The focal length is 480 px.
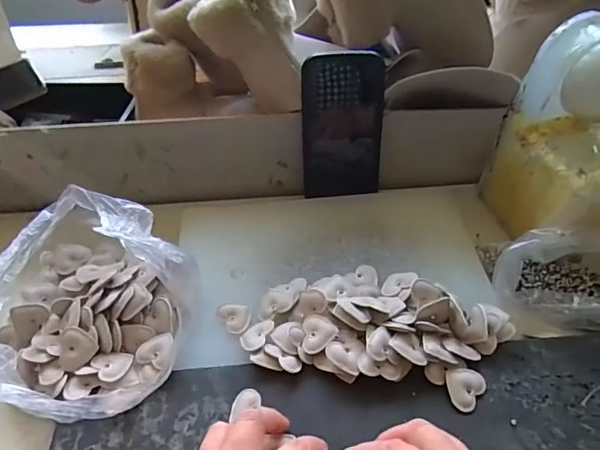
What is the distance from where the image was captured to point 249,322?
421mm

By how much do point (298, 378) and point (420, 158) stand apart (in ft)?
0.890

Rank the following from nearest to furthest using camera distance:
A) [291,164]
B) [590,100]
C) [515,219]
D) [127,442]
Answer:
[127,442]
[590,100]
[515,219]
[291,164]

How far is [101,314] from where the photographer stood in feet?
1.307

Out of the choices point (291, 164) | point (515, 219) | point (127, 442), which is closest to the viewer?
point (127, 442)

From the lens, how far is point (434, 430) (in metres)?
0.305

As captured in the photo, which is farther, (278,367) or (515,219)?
(515,219)

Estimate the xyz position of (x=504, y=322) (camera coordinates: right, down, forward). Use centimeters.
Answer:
(16.7, 7.9, 39.0)

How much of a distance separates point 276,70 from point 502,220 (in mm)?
289

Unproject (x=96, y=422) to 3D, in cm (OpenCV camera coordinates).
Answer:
(-15.3, 14.9, 36.0)

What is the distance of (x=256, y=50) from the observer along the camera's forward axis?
49.6 centimetres

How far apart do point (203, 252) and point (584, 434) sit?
0.352 meters

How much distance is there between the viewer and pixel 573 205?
423 mm

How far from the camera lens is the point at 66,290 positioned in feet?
1.437

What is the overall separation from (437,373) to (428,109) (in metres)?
0.264

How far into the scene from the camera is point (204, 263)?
0.469 meters

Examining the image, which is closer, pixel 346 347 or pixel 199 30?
pixel 346 347

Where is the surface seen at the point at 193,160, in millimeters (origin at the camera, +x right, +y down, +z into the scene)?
(-117, -71, 524)

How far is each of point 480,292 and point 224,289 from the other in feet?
0.774

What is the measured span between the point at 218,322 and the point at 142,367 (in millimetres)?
73

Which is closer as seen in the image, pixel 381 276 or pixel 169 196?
pixel 381 276

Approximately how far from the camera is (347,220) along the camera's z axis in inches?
19.84

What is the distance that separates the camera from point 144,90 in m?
0.559
